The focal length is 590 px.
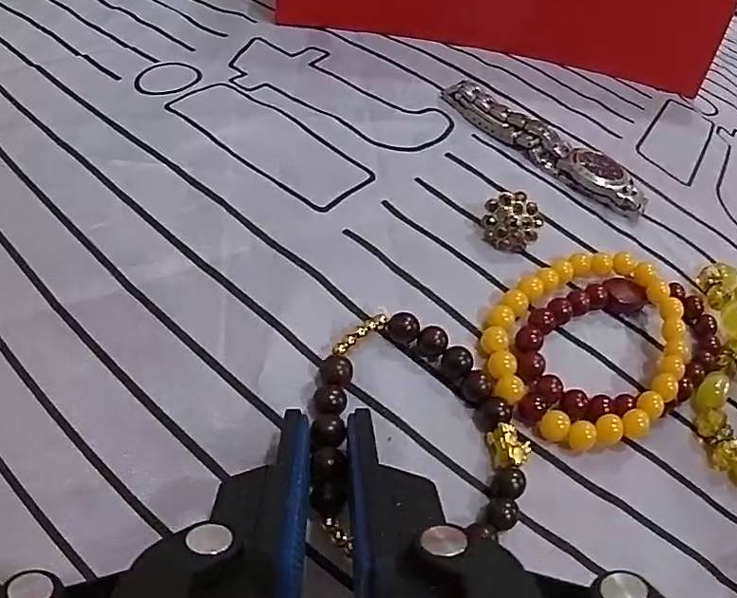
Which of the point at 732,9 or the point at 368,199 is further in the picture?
the point at 732,9

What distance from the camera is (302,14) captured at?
24.0 cm

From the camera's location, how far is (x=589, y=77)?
0.257 metres

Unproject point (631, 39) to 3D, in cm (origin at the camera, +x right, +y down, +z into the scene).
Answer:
(13.1, -12.4, 24.5)

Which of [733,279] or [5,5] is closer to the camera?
[733,279]

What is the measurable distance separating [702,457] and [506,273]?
3.14 inches

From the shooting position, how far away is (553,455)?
13.5 centimetres

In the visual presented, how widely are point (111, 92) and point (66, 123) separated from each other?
2.4 centimetres

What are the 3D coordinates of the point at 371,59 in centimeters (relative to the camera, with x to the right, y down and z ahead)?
(0.2, -10.1, 23.3)

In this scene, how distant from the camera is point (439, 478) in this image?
128 millimetres

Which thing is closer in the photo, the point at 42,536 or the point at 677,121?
the point at 42,536

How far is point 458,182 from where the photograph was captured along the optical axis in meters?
0.191

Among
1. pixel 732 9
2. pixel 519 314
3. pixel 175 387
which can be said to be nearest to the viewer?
pixel 175 387

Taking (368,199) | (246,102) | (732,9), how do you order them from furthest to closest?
(732,9) > (246,102) > (368,199)

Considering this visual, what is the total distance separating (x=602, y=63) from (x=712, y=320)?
0.508 feet

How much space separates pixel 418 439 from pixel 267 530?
0.198 feet

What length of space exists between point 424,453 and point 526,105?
161mm

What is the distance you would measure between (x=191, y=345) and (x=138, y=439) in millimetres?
28

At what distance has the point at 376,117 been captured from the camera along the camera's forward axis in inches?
8.10

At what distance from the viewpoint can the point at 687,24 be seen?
9.22 inches

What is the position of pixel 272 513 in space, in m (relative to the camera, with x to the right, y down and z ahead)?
(-0.014, 0.032, 0.082)

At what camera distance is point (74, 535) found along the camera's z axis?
10.5cm

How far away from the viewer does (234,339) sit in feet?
0.465
